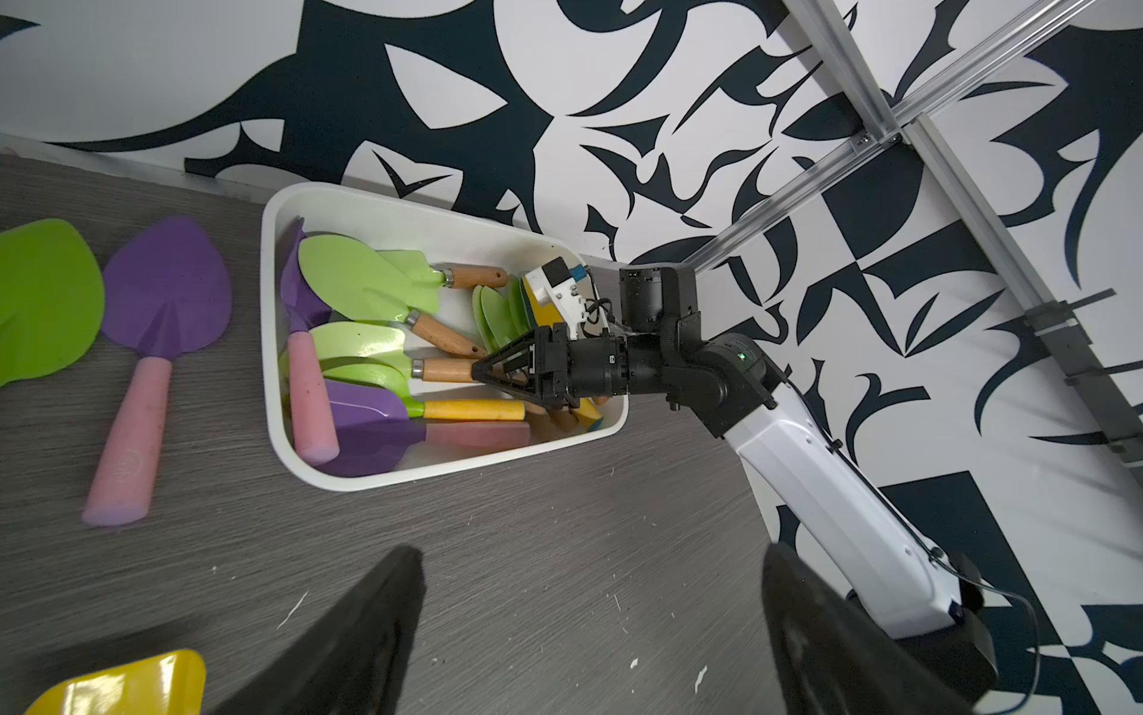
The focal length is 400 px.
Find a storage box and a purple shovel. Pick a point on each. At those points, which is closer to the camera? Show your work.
Storage box: at (387, 221), depth ≈ 40.4 cm
Purple shovel: at (164, 276), depth ≈ 30.3 cm
Compare the depths: 30.3 < 40.4
Closer to the camera: purple shovel
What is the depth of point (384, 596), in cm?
8.0
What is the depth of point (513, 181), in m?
0.526
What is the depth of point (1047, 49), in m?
0.504
